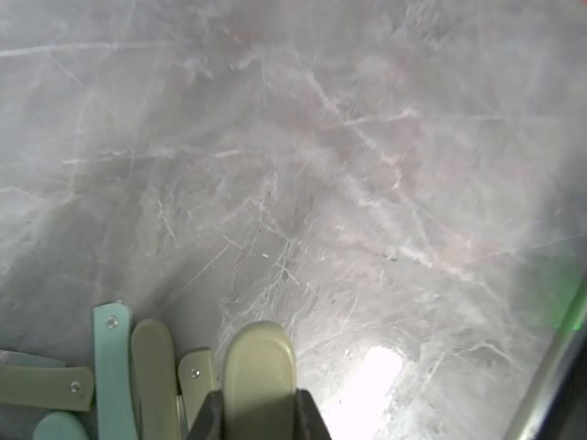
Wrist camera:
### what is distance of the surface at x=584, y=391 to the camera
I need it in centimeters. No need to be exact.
Looks like 20 centimeters.

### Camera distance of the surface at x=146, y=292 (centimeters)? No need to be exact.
19 centimeters or so.

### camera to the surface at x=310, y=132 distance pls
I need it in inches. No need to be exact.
The depth is 10 inches.

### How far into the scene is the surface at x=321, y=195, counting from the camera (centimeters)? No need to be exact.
Roughly 23 centimeters from the viewpoint.

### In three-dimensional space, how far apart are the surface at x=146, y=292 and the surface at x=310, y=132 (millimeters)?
About 159 millimeters apart.

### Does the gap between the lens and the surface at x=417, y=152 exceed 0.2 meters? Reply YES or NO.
YES.

